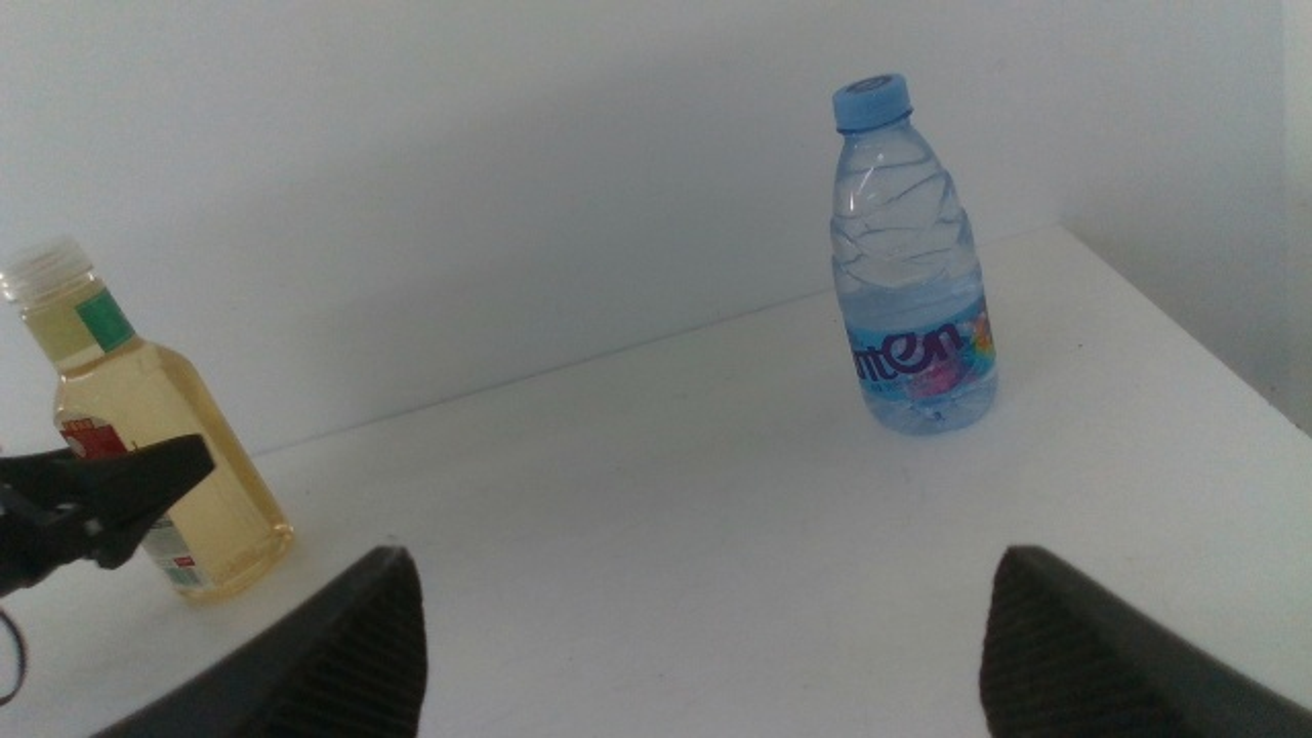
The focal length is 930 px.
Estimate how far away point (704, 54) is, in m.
0.558
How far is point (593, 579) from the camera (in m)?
0.425
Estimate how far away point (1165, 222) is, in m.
0.598
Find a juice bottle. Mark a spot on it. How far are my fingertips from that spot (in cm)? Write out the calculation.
Where the fingertips would meet: pixel (707, 614), depth ≈ 11.9 cm
Juice bottle: pixel (230, 493), depth ≈ 51.4 cm
Forward = object depth − fingertip depth = 51.4 − 11.9 = 39.5 cm
Right of the fingertips ≈ -24.1 cm
Down from the fingertips ≈ 3.8 cm
Distance = √(forward² + right² + down²) = √(39.5² + (-24.1)² + 3.8²) = 46.4 cm
